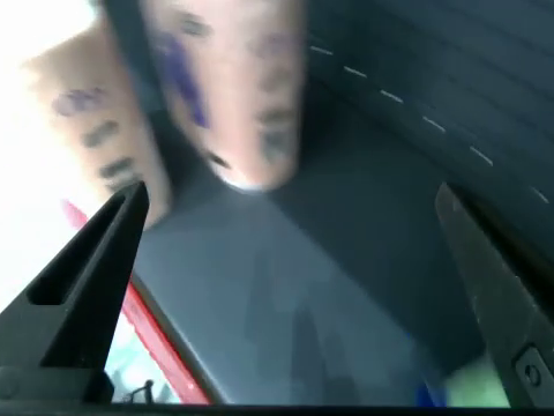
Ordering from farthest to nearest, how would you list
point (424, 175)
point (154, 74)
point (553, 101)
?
point (154, 74), point (424, 175), point (553, 101)

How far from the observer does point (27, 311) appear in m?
0.074

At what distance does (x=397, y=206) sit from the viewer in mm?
339

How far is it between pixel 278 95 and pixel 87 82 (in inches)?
5.08

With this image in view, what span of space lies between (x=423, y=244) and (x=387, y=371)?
10.9cm

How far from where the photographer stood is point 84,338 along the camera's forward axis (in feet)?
0.268

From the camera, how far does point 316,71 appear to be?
40.0cm

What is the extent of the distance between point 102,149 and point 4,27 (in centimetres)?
8.4

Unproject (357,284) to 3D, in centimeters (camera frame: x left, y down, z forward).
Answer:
(-6.3, 6.0, 29.9)

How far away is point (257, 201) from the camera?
1.118 feet

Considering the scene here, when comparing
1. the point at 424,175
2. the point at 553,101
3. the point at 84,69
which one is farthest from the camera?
the point at 424,175

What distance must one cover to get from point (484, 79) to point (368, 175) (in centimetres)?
11.8

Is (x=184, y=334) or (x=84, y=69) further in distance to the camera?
(x=184, y=334)

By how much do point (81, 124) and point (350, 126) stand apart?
0.843ft

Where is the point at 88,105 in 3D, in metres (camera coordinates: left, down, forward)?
(0.110, -0.060, 0.216)

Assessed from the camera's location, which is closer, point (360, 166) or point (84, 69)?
point (84, 69)

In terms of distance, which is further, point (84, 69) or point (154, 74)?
point (154, 74)

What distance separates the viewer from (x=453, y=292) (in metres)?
0.297

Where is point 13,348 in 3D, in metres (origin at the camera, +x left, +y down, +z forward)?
(0.048, 0.026, 0.067)

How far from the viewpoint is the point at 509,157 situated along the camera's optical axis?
0.301m

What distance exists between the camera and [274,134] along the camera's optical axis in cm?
30.4

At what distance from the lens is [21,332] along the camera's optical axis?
0.070m

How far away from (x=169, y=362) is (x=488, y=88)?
0.320m
